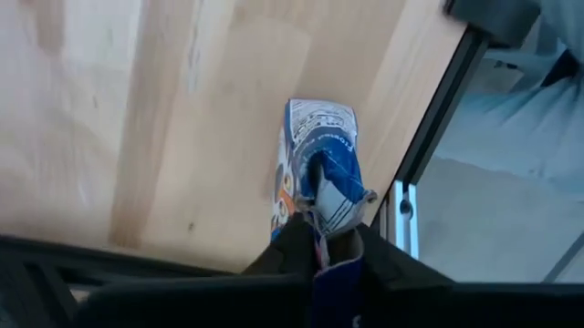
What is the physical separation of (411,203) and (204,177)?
0.494 ft

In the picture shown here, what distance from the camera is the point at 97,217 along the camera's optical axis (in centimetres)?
20.3

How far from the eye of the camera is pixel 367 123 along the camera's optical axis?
199 millimetres

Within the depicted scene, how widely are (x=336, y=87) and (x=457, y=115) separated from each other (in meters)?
0.09

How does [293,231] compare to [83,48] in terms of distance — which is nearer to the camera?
[293,231]

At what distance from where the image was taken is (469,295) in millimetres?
35

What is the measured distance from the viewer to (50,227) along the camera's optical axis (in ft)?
0.66

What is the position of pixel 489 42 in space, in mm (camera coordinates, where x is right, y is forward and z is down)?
(122, 182, -78)

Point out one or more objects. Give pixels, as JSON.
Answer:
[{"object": "blue-and-white carton", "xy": [318, 169]}]

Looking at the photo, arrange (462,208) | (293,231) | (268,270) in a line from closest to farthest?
(268,270)
(293,231)
(462,208)

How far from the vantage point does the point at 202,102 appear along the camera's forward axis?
0.594 ft

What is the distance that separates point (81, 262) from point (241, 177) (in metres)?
0.12

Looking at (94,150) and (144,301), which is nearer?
(144,301)

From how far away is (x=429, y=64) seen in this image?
18.8 cm

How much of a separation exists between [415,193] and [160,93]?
189mm

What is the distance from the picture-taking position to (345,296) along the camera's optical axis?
70 millimetres

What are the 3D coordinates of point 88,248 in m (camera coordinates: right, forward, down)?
(-0.146, 0.207, 0.058)

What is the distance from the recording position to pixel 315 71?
182 millimetres
